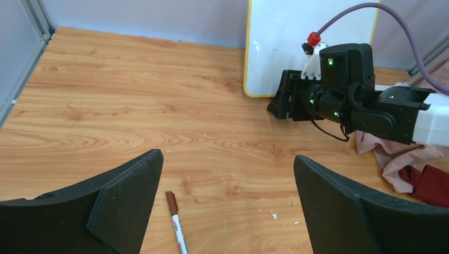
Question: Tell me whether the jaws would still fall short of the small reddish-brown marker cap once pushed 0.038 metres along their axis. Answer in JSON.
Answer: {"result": true}

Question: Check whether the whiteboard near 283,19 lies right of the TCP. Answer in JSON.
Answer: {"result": true}

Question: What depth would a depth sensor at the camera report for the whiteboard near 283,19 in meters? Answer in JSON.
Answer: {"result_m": 0.494}

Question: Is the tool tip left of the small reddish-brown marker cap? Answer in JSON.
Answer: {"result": false}

